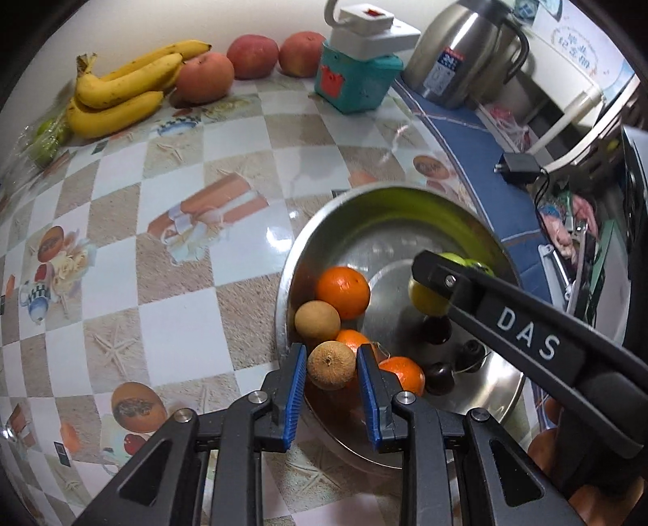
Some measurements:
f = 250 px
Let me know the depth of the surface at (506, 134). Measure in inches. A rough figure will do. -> 14 in.
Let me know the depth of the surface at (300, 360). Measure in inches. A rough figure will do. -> 4 in.
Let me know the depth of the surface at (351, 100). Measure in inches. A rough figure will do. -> 9 in.
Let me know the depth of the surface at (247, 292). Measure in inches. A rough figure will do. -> 7 in.
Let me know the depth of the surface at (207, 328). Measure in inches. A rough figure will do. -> 6 in.
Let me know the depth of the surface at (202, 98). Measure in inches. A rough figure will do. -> 8 in.
